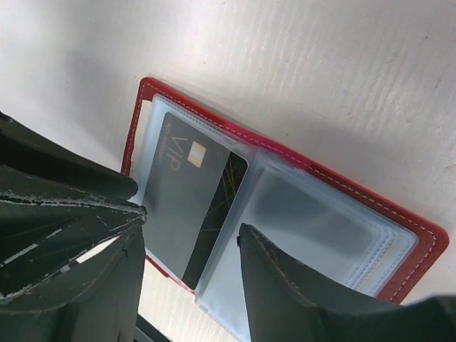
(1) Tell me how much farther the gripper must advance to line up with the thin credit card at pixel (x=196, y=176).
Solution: about 4.1 cm
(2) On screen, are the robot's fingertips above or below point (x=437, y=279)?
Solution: above
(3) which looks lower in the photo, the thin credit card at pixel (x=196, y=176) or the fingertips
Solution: the fingertips
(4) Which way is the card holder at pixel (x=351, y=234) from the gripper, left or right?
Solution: right
